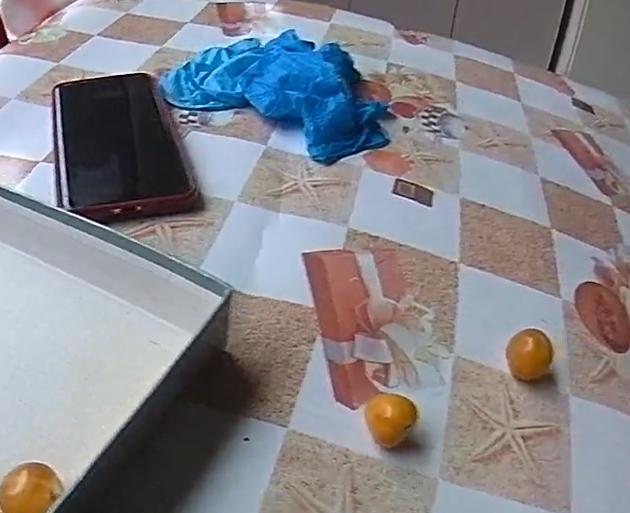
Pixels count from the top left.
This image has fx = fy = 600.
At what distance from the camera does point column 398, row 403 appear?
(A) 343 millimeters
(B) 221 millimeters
B
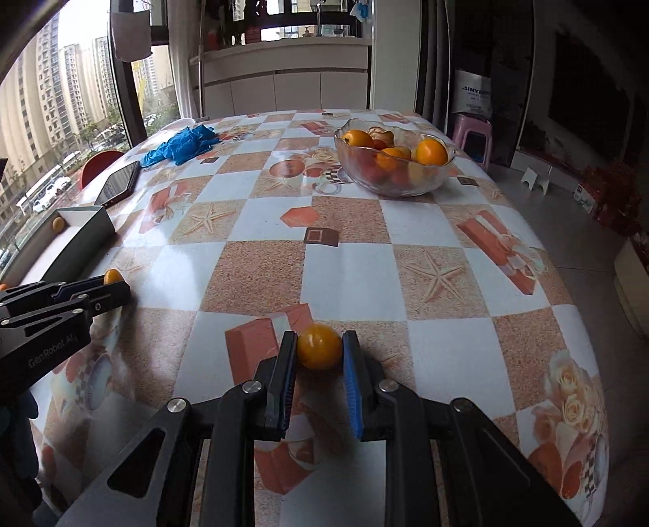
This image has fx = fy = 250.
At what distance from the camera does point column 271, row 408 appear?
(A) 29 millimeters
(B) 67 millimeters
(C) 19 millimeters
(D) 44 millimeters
B
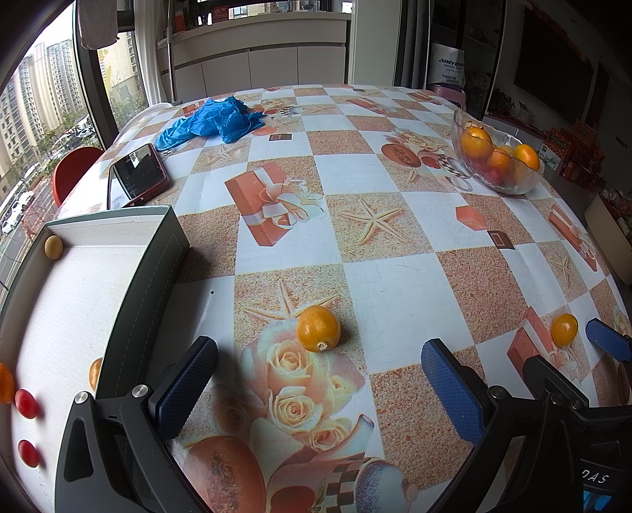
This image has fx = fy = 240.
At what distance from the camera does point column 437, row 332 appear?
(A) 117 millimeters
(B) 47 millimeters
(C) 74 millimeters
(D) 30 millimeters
A
